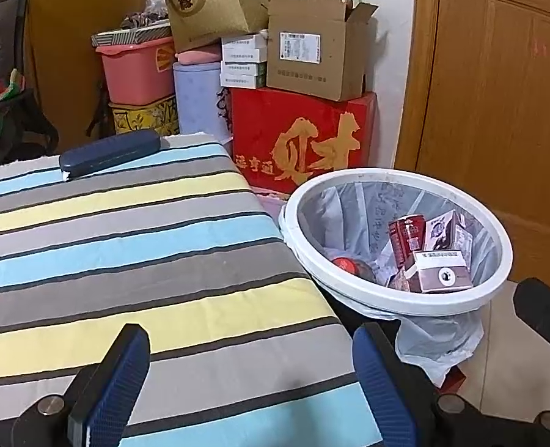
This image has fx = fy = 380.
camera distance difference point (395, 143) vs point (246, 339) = 82 cm.
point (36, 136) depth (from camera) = 87 cm.
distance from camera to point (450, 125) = 93 cm.
